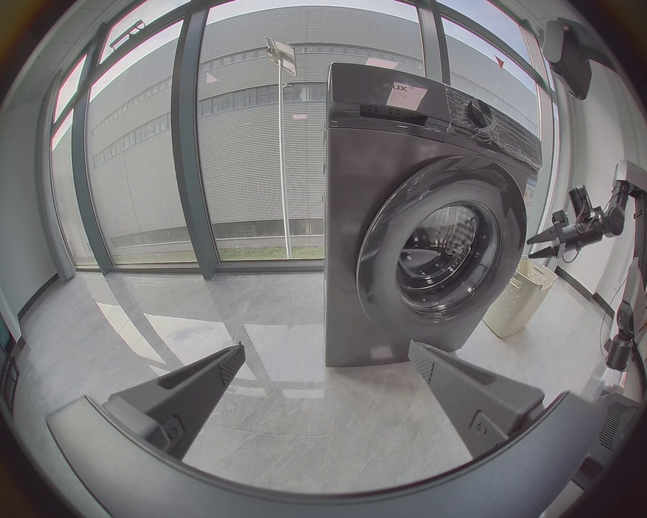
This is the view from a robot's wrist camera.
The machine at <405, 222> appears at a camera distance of 31 cm.
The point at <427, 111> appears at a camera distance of 21 cm.
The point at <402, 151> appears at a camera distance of 25 cm.
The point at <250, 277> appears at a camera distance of 111 cm.
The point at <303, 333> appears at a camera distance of 73 cm.
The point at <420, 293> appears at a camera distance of 47 cm.
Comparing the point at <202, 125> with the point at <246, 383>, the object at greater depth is the point at <202, 125>.
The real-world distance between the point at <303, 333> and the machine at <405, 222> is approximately 63 cm.
